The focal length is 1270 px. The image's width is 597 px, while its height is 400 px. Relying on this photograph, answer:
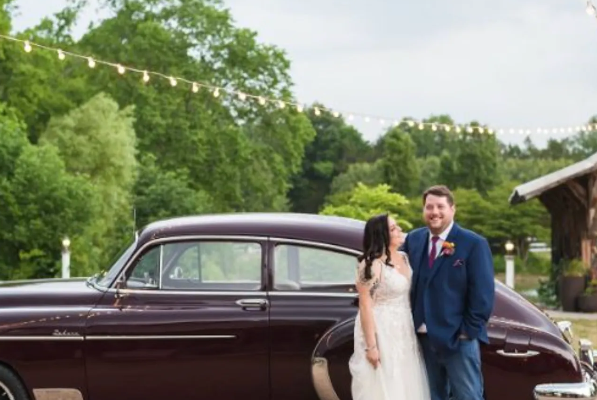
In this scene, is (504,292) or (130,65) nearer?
(504,292)

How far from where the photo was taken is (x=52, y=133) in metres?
43.3

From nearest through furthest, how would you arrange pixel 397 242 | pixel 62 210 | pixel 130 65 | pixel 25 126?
pixel 397 242
pixel 62 210
pixel 25 126
pixel 130 65

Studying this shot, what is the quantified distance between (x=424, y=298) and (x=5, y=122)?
31.1 metres

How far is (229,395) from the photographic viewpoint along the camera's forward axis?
338 inches

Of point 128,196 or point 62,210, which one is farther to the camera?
point 128,196

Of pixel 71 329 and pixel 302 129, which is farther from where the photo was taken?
pixel 302 129

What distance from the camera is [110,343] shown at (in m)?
8.69

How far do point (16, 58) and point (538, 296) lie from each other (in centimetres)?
2106

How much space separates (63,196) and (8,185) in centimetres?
145

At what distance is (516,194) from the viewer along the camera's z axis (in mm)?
26325

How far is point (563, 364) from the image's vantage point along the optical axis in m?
8.36

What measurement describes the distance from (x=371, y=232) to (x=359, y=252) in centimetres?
69

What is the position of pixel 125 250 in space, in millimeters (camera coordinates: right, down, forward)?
(-1237, 362, 9157)

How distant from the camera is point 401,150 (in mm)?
63004

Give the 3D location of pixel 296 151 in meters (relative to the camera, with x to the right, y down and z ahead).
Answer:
(-0.09, -1.99, 52.18)

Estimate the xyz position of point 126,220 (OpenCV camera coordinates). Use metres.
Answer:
(-5.49, 0.66, 40.88)

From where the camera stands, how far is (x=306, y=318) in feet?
28.1

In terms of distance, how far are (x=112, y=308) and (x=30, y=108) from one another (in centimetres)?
3580

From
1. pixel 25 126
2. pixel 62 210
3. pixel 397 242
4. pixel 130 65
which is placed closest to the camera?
pixel 397 242

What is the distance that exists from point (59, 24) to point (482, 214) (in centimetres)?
1975

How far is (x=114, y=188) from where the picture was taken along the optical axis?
41010 millimetres

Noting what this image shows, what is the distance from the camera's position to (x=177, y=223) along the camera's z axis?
29.5 ft
